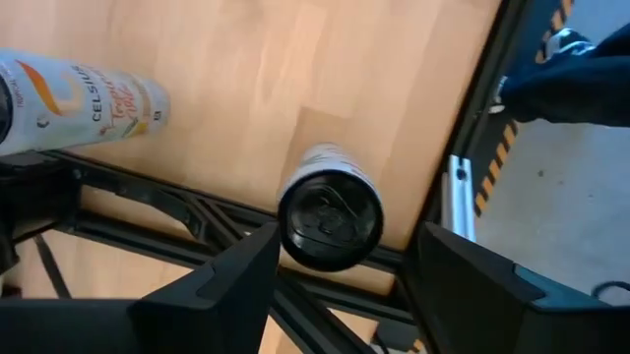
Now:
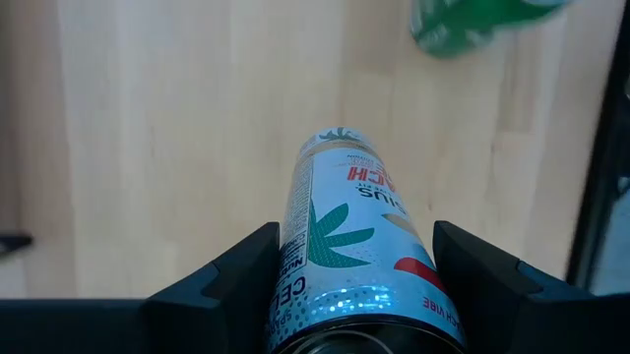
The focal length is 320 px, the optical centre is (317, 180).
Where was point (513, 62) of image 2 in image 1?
out of view
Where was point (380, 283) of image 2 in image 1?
moved
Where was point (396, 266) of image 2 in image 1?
moved
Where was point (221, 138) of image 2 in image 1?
out of view
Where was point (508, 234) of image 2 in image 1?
out of view
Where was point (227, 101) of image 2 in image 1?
out of view
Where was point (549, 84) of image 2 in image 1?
out of view
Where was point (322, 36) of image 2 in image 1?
out of view
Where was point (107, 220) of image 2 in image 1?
out of view
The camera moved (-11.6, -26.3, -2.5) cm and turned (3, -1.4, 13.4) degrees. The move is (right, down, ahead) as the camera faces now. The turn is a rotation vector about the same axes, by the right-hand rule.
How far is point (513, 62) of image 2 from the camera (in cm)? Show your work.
Same point in image 1: out of view, so can't triangulate
Depth by eye: about 27.2 cm
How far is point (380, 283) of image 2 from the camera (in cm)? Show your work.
Same point in image 1: it moved, so can't triangulate
Depth by eye: about 7.6 cm
